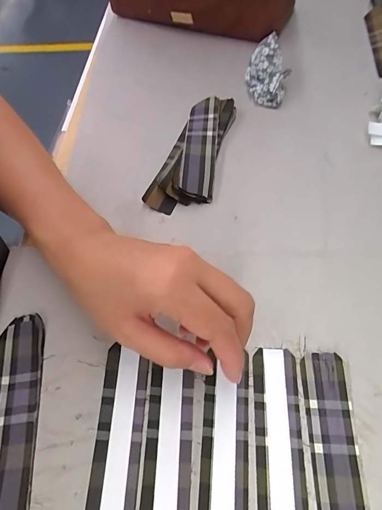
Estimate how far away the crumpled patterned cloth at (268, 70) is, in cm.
40.1
